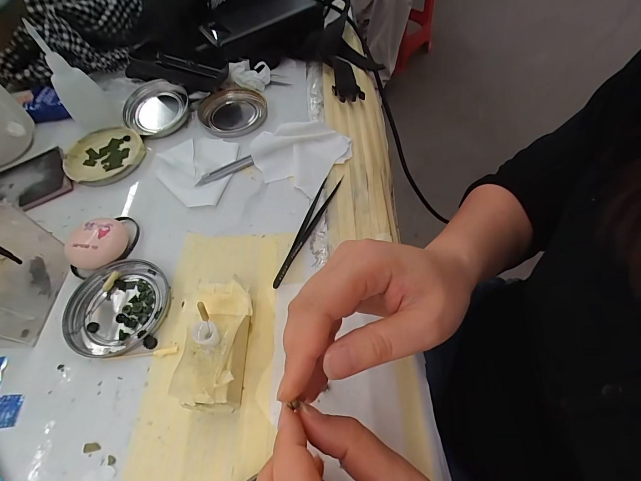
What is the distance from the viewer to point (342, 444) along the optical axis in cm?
14.3

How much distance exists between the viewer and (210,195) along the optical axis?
0.312 m

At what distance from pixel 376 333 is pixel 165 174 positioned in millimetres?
275

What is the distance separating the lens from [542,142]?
31.2 cm

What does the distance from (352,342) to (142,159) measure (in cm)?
31.4

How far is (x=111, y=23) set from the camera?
421 mm

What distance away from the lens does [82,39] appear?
384mm

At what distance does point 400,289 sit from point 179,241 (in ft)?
0.705

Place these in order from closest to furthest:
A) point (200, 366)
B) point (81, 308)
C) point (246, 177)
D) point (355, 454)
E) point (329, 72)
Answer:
point (355, 454)
point (200, 366)
point (81, 308)
point (246, 177)
point (329, 72)

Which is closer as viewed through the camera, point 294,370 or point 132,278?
point 294,370

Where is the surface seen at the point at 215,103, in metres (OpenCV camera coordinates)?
(-0.125, -0.163, 0.381)

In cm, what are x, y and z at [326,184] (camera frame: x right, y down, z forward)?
(0.6, -5.5, 31.6)

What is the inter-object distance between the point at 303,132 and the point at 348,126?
5.3 centimetres

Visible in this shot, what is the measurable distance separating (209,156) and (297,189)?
0.108 meters

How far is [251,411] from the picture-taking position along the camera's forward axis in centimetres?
21.8

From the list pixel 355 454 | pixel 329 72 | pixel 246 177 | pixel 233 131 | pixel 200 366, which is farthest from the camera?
pixel 329 72

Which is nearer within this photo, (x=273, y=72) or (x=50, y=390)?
(x=50, y=390)

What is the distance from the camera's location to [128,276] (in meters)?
0.274

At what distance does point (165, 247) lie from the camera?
0.291 m

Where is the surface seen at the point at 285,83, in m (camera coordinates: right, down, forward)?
(-0.044, -0.197, 0.402)

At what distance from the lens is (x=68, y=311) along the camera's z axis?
0.255 m

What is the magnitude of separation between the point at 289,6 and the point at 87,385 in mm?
500

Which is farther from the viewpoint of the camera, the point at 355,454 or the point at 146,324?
the point at 146,324
